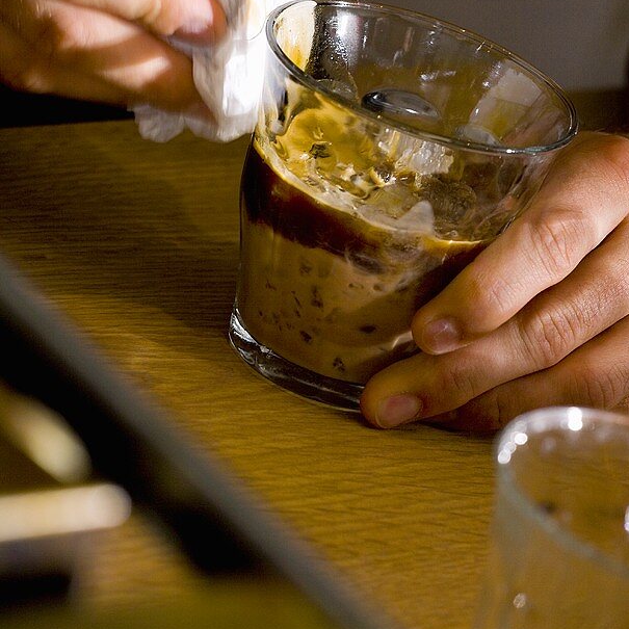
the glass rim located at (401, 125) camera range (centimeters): 46
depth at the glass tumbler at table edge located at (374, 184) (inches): 18
